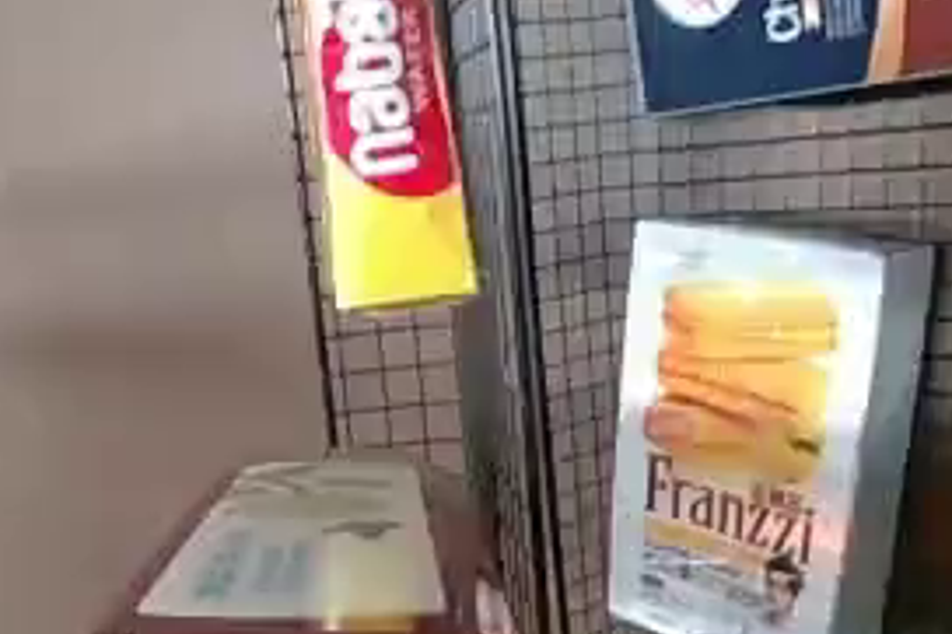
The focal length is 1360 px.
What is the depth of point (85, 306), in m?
0.876
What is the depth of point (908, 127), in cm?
45.1
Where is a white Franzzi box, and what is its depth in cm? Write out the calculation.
Position in the image: (775, 348)
Edges: (618, 444), (900, 476)
Span in the image = sqrt((900 - 618)^2 + (476 - 444)^2) = 284 px
True span ≈ 10.1 cm
Depth = focal length * true span / span in the image = 1360 * 10.1 / 284 = 48.4 cm
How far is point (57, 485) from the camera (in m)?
0.965
